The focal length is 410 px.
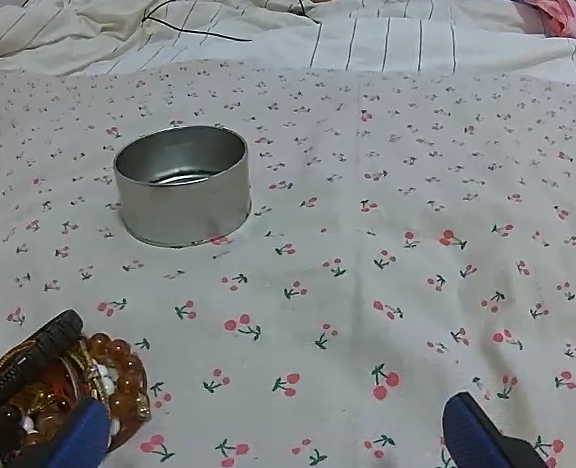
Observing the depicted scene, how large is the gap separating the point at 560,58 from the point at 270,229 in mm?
643

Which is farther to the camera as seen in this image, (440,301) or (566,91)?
(566,91)

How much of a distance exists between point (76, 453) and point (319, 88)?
0.466m

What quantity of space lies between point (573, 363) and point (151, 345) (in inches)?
9.15

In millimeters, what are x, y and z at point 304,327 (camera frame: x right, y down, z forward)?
(9, 48, 211)

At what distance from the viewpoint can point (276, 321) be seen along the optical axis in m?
0.215

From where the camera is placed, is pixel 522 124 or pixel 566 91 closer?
pixel 522 124

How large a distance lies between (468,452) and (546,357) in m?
0.136

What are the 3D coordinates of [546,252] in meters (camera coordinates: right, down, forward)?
(0.173, 0.007, 0.239)

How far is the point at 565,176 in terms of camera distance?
319 millimetres

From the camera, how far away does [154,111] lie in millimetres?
441

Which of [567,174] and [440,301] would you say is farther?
[567,174]

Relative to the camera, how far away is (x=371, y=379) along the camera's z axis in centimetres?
18.4

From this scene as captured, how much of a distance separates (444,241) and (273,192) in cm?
13.8

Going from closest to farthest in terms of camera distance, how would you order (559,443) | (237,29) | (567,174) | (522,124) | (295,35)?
1. (559,443)
2. (567,174)
3. (522,124)
4. (295,35)
5. (237,29)

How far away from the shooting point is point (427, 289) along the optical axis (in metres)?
0.228

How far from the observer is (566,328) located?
0.202 metres

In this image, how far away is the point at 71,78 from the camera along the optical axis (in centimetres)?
62.3

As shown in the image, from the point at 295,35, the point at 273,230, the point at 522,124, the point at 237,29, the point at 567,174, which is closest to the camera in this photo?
the point at 273,230

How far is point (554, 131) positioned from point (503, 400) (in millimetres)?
361

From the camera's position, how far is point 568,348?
7.53 inches

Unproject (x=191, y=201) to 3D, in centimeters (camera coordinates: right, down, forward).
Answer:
(-6.1, -2.2, 26.1)

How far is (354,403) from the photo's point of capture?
175mm
